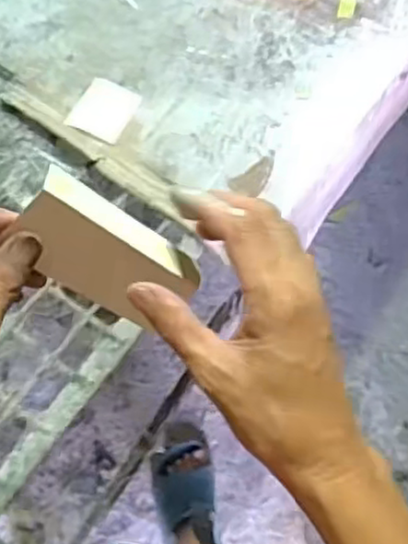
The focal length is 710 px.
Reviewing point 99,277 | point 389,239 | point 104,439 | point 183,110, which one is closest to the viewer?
point 99,277

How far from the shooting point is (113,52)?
0.779 metres

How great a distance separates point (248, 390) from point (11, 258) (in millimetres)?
129

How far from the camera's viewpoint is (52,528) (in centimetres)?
133.8

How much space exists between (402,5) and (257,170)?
0.289 m

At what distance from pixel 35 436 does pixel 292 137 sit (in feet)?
1.328

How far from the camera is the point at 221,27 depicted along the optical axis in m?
0.805

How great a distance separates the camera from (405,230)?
154.2cm

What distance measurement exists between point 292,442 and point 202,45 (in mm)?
570

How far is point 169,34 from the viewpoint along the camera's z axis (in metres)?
0.794

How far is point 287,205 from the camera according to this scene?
788 mm

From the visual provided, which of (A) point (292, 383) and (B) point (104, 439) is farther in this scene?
(B) point (104, 439)

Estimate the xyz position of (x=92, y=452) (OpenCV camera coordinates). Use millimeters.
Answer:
(-215, 344, 1376)

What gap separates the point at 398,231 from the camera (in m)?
1.537

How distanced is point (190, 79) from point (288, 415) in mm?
526

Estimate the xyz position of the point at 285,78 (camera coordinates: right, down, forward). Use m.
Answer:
(0.092, -0.217, 0.788)

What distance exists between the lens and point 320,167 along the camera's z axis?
79.4 centimetres

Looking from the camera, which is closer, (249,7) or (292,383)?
(292,383)

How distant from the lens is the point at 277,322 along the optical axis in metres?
0.333

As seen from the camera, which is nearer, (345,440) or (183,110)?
(345,440)

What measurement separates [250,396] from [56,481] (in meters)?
1.120

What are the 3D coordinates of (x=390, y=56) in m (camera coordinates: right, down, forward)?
(0.216, -0.251, 0.827)

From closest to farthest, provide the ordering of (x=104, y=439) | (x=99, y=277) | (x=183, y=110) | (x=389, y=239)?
1. (x=99, y=277)
2. (x=183, y=110)
3. (x=104, y=439)
4. (x=389, y=239)
